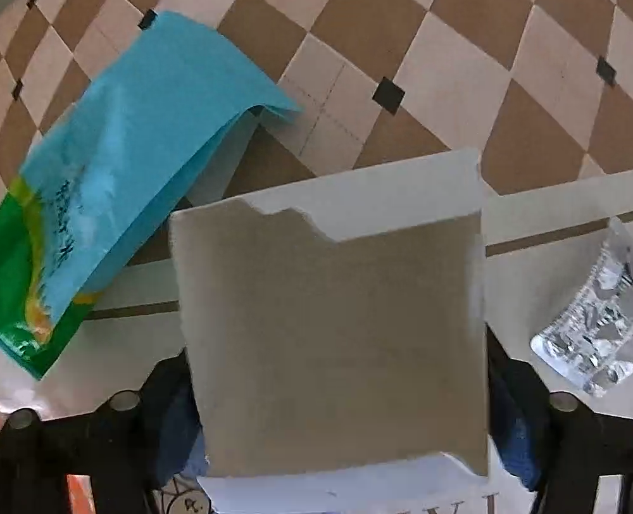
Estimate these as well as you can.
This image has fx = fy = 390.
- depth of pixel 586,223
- 13.7 centimeters.
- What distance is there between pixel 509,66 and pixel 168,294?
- 18.3 centimeters.
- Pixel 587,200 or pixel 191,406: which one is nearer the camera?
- Pixel 191,406.
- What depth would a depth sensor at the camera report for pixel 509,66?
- 14.0 centimeters.
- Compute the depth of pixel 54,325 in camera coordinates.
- 14.3 centimeters.
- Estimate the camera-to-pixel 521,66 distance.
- 13.9 centimeters.
